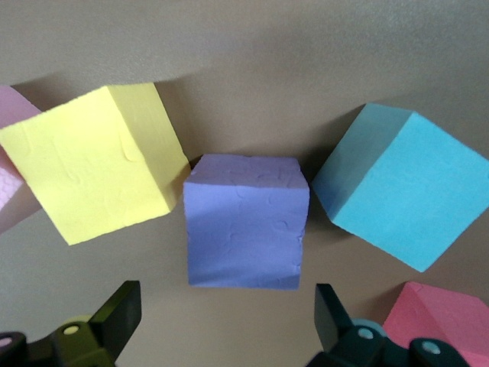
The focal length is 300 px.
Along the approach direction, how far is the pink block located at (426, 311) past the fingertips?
About 1.3 in.

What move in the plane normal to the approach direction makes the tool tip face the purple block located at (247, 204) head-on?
Approximately 0.4 in to the right and 2.2 in up.

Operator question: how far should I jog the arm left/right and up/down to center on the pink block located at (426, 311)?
Correction is 5.2 in to the right and 1.0 in down.

